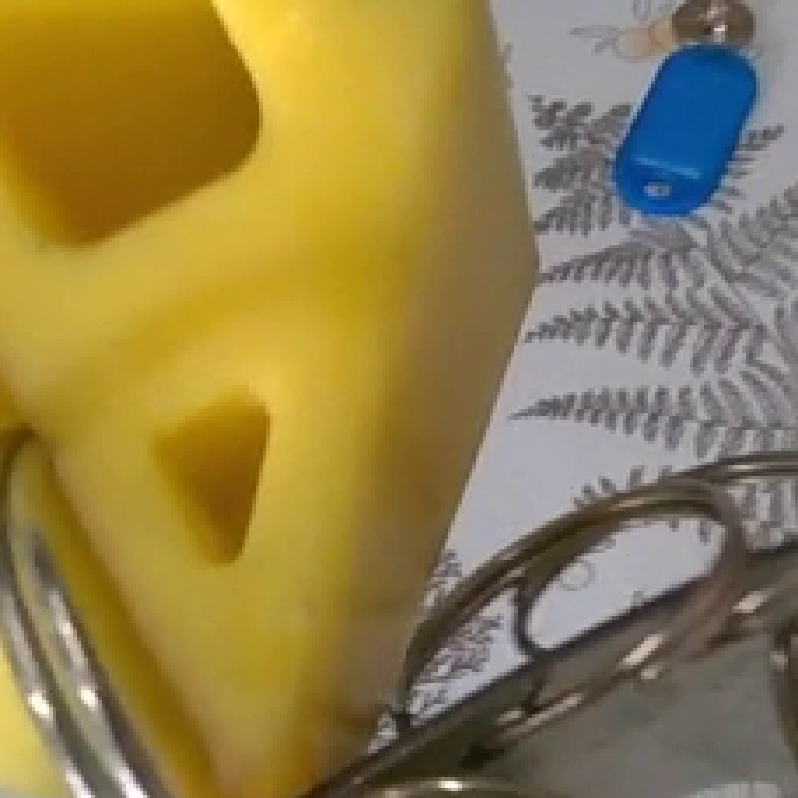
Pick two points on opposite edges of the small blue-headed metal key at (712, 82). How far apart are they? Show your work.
True size ~ 2.1 cm
Opposite edges: (664, 63), (755, 99)
Size in pixels = sqrt((755 - 664)**2 + (99 - 63)**2) = 98 px
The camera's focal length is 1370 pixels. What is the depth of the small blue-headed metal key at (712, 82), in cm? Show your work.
Depth = focal length * true size / size in pixels = 1370 * 2.1 / 98 = 29.4 cm
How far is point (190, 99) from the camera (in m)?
0.056
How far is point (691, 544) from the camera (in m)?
0.245
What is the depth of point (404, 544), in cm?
6.6
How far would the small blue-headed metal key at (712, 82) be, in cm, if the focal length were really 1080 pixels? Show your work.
Depth = focal length * true size / size in pixels = 1080 * 2.1 / 98 = 23.1 cm
